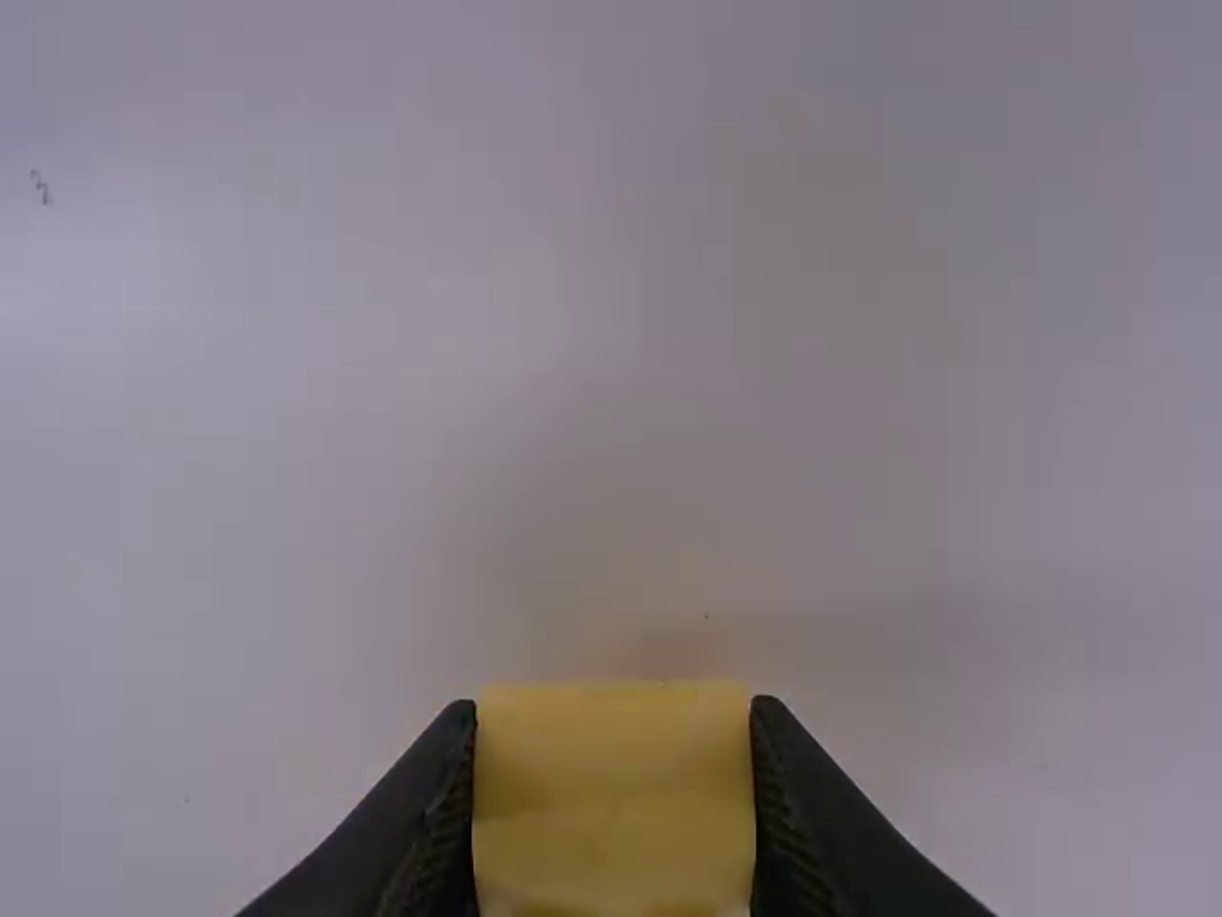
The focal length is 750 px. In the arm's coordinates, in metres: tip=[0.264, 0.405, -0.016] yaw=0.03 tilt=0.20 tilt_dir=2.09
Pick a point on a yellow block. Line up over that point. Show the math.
Yellow block: at (611, 805)
Where the gripper would land: (618, 742)
Error right in the picture ≈ 0.001 m
Error up in the picture ≈ 0.001 m
Picture right, in the arm's axes = (cos(yaw), sin(yaw)) = (cos(0.03), sin(0.03)) = (1.000, 0.030)
Picture up, in the arm's axes = (-sin(yaw), cos(yaw)) = (-0.030, 1.000)
Move = error right × picture right + error up × picture up = 0.001 × (1.000, 0.030) + 0.001 × (-0.030, 1.000) = (0.001, 0.001) m
Target = tip + move = (0.264, 0.405) + (0.001, 0.001) = (0.265, 0.406) m
Length of the move = √(0.001² + 0.001²) = 0.001 m
Lined up before the move (within 0.02 m)? 0.001 < 0.02, so yes
